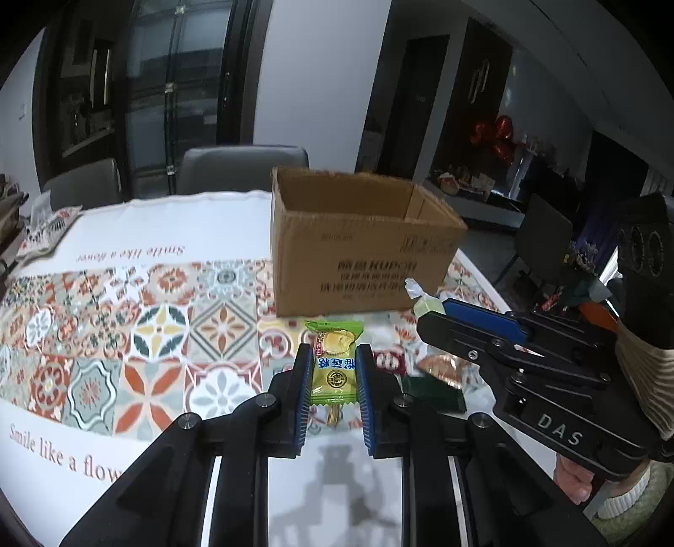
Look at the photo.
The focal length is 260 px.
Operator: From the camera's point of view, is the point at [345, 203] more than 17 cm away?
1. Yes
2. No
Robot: 1.
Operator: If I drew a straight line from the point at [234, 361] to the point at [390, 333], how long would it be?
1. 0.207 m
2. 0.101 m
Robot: 1.
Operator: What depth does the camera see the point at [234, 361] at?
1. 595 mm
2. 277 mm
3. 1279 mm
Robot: 2.
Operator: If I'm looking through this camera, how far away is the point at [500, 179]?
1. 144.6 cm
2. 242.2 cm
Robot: 2.
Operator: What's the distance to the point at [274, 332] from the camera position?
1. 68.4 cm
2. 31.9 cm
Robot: 2.
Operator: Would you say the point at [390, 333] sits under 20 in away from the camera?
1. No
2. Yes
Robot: 2.
